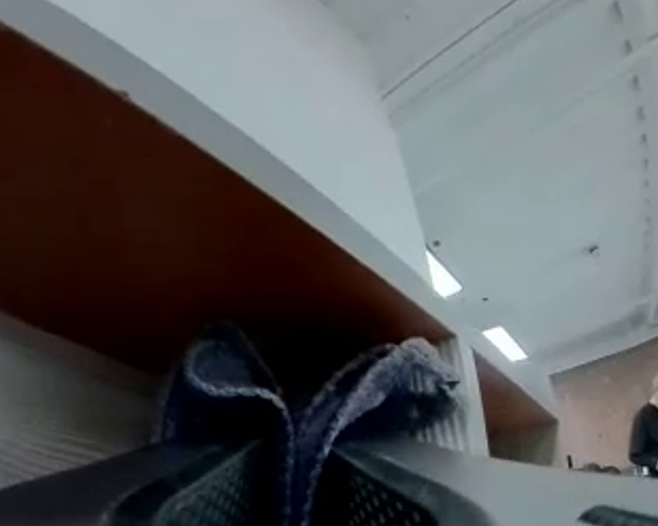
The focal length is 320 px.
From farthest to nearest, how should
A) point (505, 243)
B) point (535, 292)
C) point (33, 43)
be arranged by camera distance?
point (535, 292) → point (505, 243) → point (33, 43)

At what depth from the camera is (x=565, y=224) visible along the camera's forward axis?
223.0 cm

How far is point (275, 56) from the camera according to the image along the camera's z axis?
43.5 cm

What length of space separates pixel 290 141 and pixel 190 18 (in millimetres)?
197

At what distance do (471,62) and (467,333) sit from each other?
1.76 m

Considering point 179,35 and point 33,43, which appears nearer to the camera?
point 33,43

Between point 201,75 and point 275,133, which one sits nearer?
point 201,75

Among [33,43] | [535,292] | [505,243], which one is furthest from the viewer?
[535,292]

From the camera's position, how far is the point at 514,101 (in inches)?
59.88

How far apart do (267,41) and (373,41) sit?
1.17m

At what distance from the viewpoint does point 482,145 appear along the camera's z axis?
69.20 inches

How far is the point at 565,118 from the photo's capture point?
155.6 centimetres

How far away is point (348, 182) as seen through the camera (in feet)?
1.39

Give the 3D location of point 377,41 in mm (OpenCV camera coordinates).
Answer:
(252, -1037, 1336)

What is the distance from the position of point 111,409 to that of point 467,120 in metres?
1.94

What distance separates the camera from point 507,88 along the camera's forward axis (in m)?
1.47

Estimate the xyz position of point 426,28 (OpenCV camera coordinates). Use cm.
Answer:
(47.6, -107.3, 127.5)

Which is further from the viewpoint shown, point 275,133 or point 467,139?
point 467,139

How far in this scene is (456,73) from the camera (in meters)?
1.44

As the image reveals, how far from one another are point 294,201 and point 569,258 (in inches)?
129.25

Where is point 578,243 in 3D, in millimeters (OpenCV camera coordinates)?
(2099, -161, 2389)

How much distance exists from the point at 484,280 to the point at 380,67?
7.005ft

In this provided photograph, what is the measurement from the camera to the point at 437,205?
2149 millimetres
